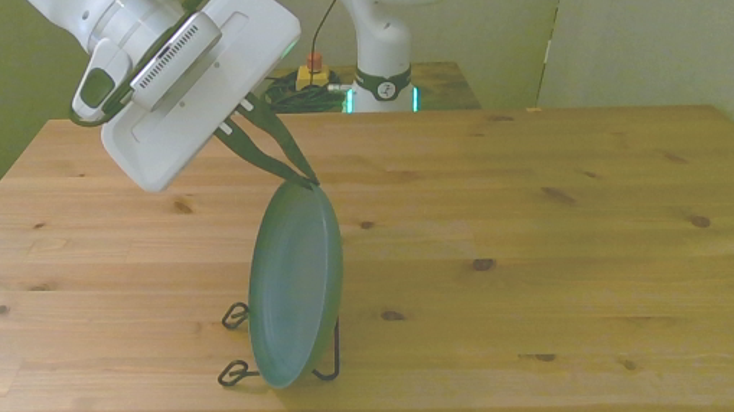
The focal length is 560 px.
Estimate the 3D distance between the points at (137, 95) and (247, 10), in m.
0.118
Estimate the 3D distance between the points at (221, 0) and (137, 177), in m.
0.167
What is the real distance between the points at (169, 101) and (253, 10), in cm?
10.6
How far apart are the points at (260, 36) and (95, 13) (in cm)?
13.4
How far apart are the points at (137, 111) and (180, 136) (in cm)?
4.2
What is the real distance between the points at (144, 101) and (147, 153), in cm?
4.4
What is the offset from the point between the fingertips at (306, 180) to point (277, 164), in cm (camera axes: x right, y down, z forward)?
-2.6, -1.5, -1.3
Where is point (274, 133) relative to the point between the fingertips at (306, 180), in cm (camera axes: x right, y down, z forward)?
-2.8, -4.2, -1.4
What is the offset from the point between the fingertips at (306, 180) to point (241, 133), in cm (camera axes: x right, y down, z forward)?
-5.7, -4.2, -1.6
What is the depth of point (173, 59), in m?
0.466
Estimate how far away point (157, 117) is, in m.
0.479
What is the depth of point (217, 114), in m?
0.483
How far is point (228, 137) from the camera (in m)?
0.490
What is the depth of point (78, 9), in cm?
45.4
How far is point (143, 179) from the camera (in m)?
0.479
